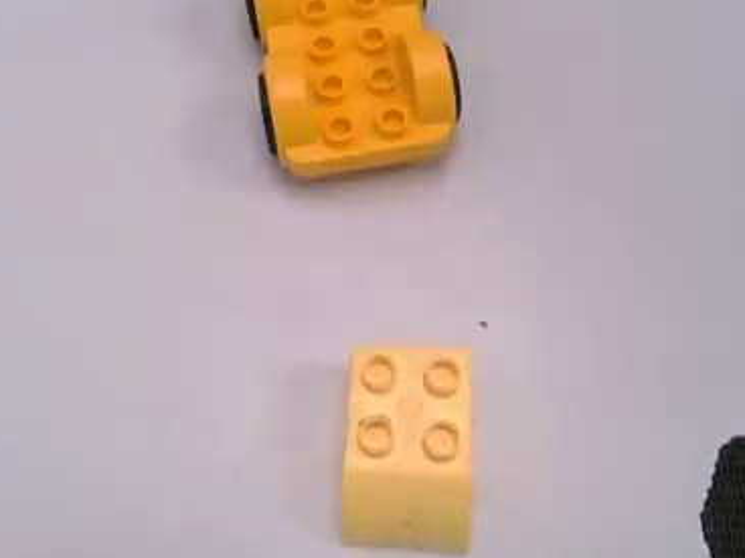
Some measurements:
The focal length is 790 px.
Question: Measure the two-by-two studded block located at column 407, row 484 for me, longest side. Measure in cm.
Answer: 5 cm

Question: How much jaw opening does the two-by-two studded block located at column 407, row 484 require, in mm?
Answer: 32 mm

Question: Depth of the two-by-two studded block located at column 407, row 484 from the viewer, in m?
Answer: 0.19 m

